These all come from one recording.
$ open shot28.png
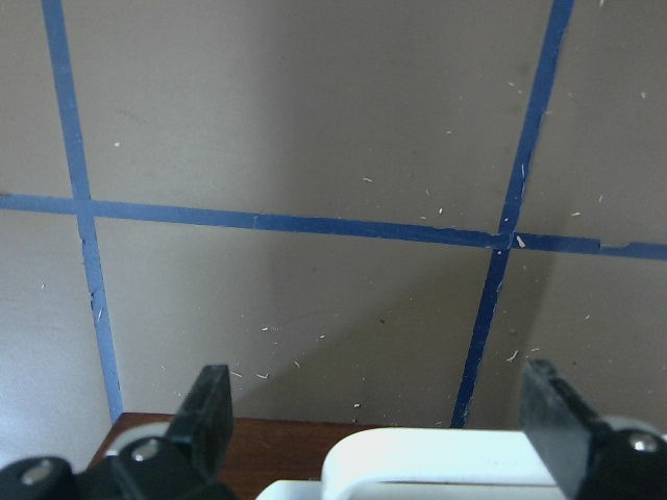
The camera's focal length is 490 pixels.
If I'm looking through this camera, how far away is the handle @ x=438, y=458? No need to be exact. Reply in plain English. About 20 cm from the camera.
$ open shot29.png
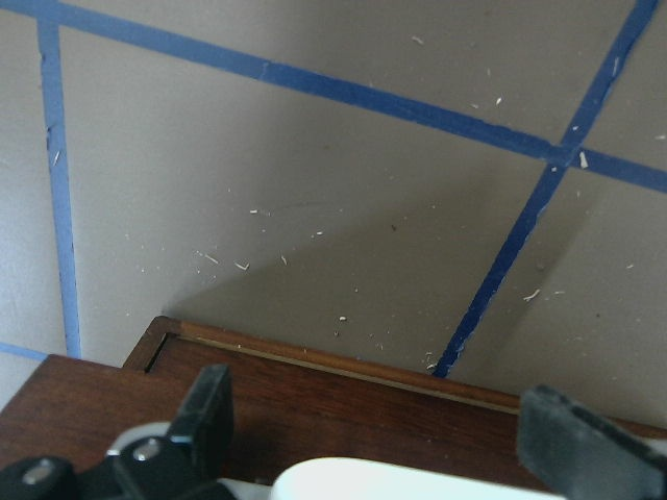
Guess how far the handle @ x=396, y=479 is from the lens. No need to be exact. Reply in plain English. 19 cm from the camera.
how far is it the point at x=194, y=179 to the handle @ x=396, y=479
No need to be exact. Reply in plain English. Best guess: 17 cm.
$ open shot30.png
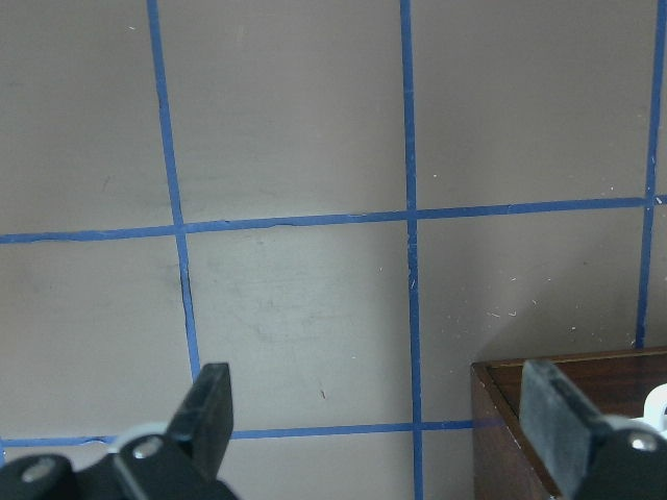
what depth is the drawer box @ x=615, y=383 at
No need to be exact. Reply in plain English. Looks like 46 cm.
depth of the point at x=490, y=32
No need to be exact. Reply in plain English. Roughly 46 cm.
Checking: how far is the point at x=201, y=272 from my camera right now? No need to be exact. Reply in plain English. The camera is 51 cm from the point at x=201, y=272.
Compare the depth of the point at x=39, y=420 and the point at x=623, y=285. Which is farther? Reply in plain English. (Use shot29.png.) The point at x=623, y=285 is further.
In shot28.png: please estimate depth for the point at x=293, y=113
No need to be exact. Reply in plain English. The camera is 25 cm from the point at x=293, y=113.
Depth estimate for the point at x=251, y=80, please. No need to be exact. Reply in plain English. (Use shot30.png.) Estimated at 47 cm.
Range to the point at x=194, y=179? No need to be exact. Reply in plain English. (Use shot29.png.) 25 cm.
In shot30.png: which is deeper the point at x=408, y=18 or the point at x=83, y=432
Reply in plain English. Looks like the point at x=83, y=432.
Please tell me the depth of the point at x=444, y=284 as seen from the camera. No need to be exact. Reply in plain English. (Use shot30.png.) It's 51 cm away.
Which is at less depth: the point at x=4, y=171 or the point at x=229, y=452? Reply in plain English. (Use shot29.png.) The point at x=229, y=452, it seems.
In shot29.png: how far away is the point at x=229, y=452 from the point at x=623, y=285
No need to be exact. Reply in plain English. 22 cm or so.
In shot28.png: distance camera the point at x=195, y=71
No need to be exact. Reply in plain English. Roughly 24 cm.
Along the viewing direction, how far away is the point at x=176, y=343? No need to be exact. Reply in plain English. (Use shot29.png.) It's 29 cm away.
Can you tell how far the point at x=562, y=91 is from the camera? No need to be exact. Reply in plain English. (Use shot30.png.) I'd say 47 cm.
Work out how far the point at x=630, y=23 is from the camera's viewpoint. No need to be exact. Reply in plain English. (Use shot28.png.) Maybe 23 cm.
